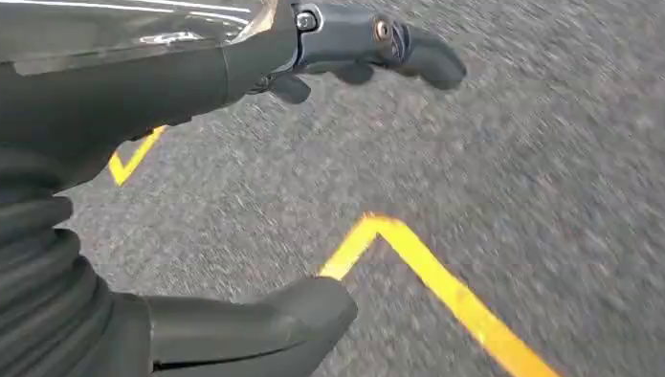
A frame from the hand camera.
how far away is the spot at [587, 329] from the camera in this shot
(in millimeters) -> 476
Does the gap between the lens and the spot at [232, 141] exceed 2000 millimeters? (Y/N) -> N.
distance the spot at [396, 218] and the spot at [232, 141]
(in millimeters) -> 423
How far from the spot at [252, 184] is the spot at [587, 329] (millimeters)? -> 614
Estimate depth: the spot at [396, 218]. (in millimeters) -> 651
what is distance between the spot at [591, 371] and the spot at [607, 114]
(in millimeters) -> 329
